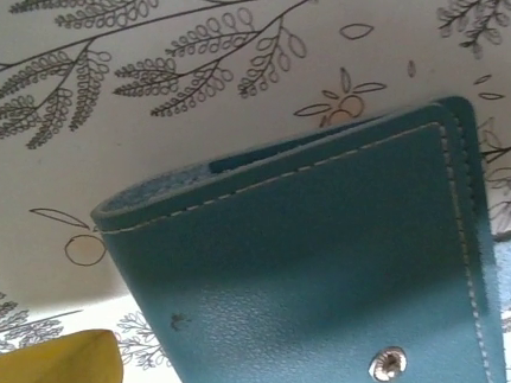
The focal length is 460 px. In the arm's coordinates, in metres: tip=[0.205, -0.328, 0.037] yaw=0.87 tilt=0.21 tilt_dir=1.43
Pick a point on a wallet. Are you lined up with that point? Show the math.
Wallet: at (310, 275)
Where the gripper would land: (328, 344)
Gap right in the image ≈ -0.004 m
Gap up in the image ≈ 0.017 m
Image right, in the arm's axes = (cos(yaw), sin(yaw)) = (cos(0.87), sin(0.87)) = (0.645, 0.764)
Image up, in the arm's axes = (-sin(yaw), cos(yaw)) = (-0.764, 0.645)
Move = gap right * image right + gap up * image up = -0.004 * (0.645, 0.764) + 0.017 * (-0.764, 0.645) = (-0.016, 0.008) m
New position = tip + move = (0.205, -0.328) + (-0.016, 0.008) = (0.189, -0.320) m
Distance to move = sqrt((-0.016)^2 + 0.008^2) = 0.018 m
Lined up (within 0.02 m)? 0.018 < 0.02, so yes
